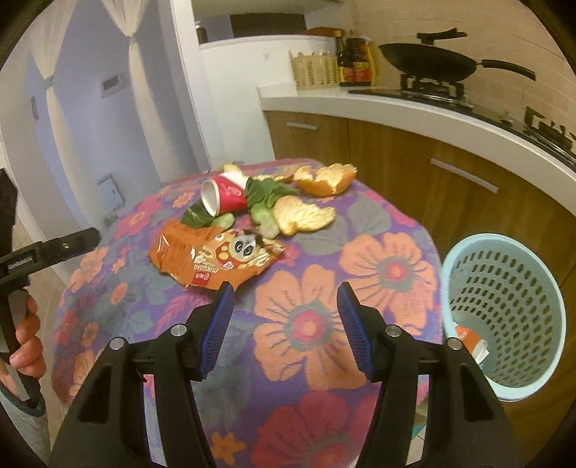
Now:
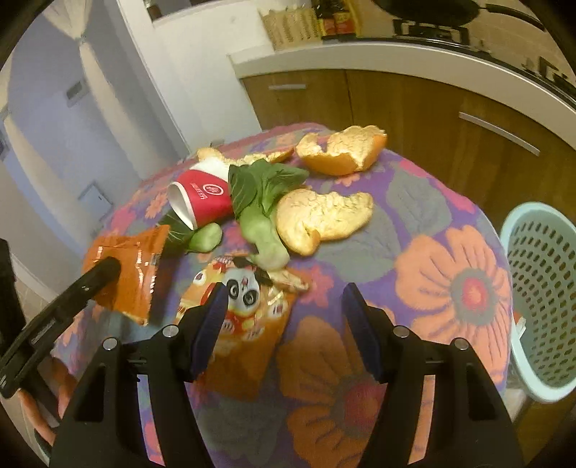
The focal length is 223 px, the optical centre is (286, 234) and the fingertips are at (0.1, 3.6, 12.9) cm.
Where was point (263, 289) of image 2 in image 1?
[257, 248]
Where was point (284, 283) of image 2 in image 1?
[270, 244]
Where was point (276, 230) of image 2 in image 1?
[273, 217]
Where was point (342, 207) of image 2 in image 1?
[316, 214]
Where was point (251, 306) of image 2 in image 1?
[247, 256]
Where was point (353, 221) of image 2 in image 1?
[321, 223]
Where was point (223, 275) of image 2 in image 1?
[235, 238]
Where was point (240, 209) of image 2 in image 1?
[252, 204]
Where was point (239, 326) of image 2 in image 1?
[236, 266]
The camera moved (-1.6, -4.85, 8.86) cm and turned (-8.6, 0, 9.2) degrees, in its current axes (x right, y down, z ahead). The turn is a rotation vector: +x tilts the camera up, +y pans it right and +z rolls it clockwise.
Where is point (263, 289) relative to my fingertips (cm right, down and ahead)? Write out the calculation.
Same point in image 1: (257, 248)
Lens distortion: small
Without the rotation = (257, 248) rotated by (8.6, 0, -9.2) degrees = (257, 219)
Parallax in y = 219 - 289 = -70 px
Pixels from centre = 219 - 234 = -15 px
Depth = (focal length * move down - pixels from centre * move ahead) / parallax = (223 * (-4.85) - (-15) * 8.86) / (-70) = (-1081.55 - (-132.9)) / (-70) = -948.65 / (-70) = 13.6 cm
Right of the camera = (x - centre x) * depth / focal length = (263 - 286) * 13.6 / 223 = -1.4 cm
Down from the camera = (y - centre y) * depth / focal length = (289 - 234) * 13.6 / 223 = 3.4 cm
From the fingertips = (right, down, depth) - fingertips = (-1.4, 3.4, 13.6) - (0.1, 3.6, 12.9) = (-1.5, -0.2, 0.7) cm
Would closing now pinch that exact spot? maybe
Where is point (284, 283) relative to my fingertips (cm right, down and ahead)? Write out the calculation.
Same point in image 1: (270, 244)
Lens distortion: small
Without the rotation = (270, 244) rotated by (8.6, 0, -9.2) degrees = (269, 213)
Parallax in y = 213 - 283 = -70 px
Pixels from centre = 213 - 234 = -21 px
Depth = (focal length * move down - pixels from centre * move ahead) / parallax = (223 * (-4.85) - (-21) * 8.86) / (-70) = (-1081.55 - (-186.06)) / (-70) = -895.49 / (-70) = 12.8 cm
Right of the camera = (x - centre x) * depth / focal length = (284 - 286) * 12.8 / 223 = -0.1 cm
Down from the camera = (y - centre y) * depth / focal length = (283 - 234) * 12.8 / 223 = 2.8 cm
From the fingertips = (right, down, depth) - fingertips = (-0.1, 2.8, 12.8) - (0.1, 3.6, 12.9) = (-0.2, -0.8, -0.1) cm
Would closing now pinch that exact spot? yes
